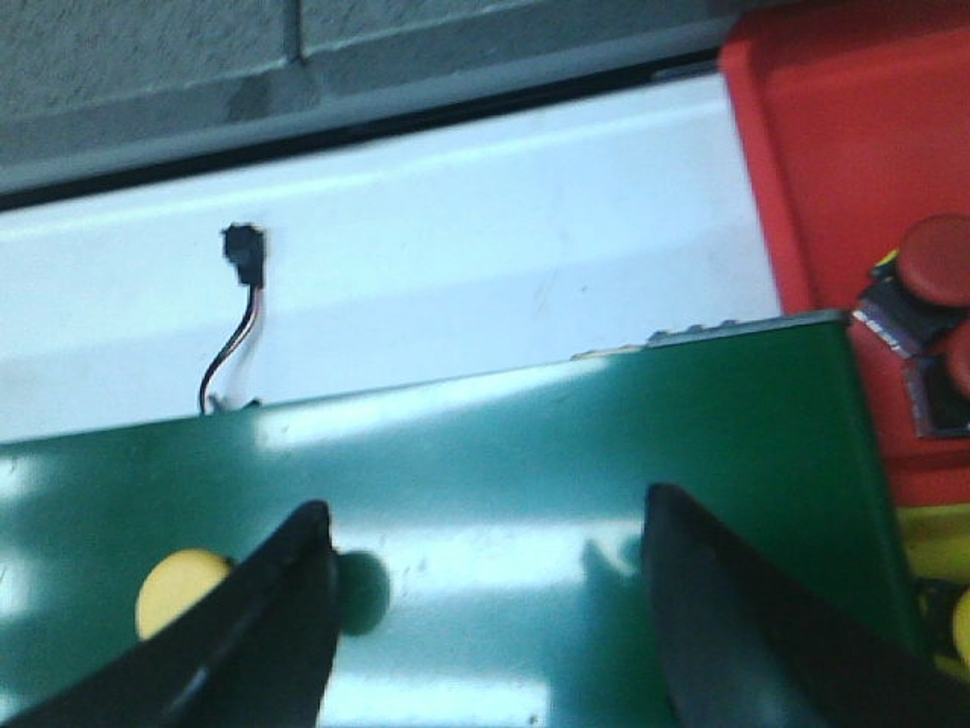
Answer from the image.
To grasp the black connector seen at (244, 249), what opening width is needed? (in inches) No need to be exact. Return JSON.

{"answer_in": 1}

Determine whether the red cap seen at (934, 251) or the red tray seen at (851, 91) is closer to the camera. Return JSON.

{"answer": "red cap"}

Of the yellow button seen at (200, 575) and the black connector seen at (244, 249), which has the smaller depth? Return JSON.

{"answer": "yellow button"}

